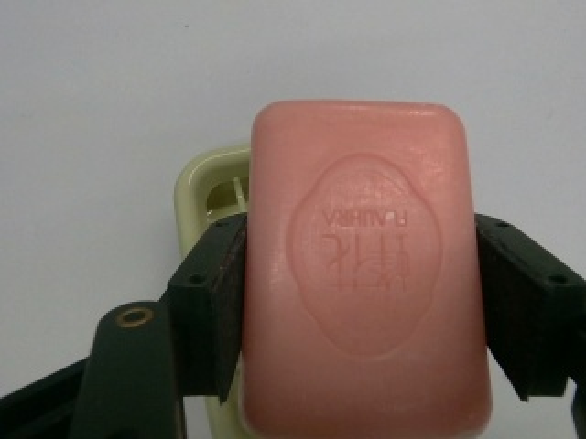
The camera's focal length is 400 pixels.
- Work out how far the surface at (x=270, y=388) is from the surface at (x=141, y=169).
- 158 mm
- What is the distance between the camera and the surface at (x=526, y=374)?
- 66 mm
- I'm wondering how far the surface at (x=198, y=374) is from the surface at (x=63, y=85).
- 210 mm
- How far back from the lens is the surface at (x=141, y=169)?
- 200 mm
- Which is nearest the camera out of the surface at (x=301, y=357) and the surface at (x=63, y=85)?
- The surface at (x=301, y=357)
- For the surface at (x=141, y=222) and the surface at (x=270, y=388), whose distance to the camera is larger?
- The surface at (x=141, y=222)
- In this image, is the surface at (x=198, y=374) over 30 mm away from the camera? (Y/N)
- Y
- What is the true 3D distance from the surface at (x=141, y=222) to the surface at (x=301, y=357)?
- 142 mm
